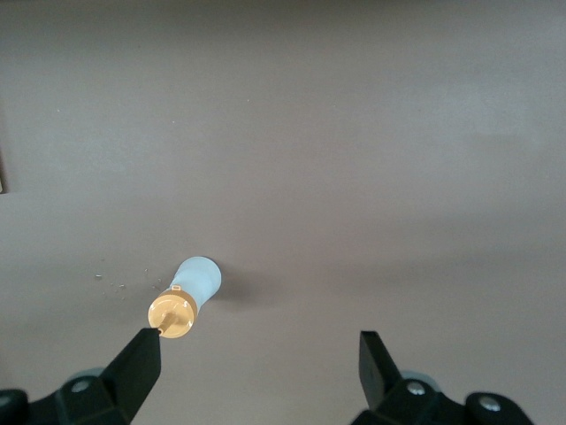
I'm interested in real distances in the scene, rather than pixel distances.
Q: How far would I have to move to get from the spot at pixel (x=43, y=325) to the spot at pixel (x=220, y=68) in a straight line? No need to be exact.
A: about 20in
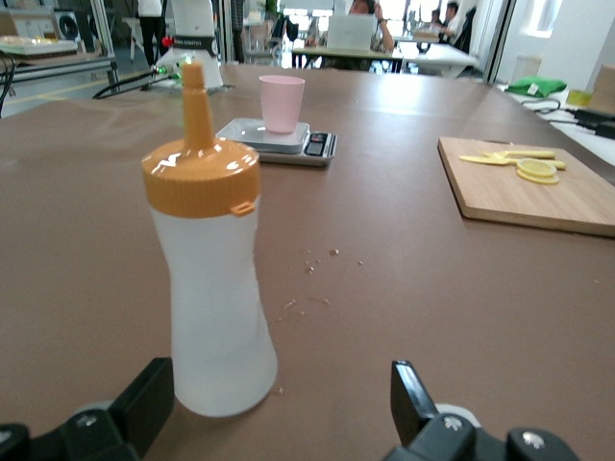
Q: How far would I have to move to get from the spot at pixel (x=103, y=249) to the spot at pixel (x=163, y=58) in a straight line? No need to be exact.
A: about 36in
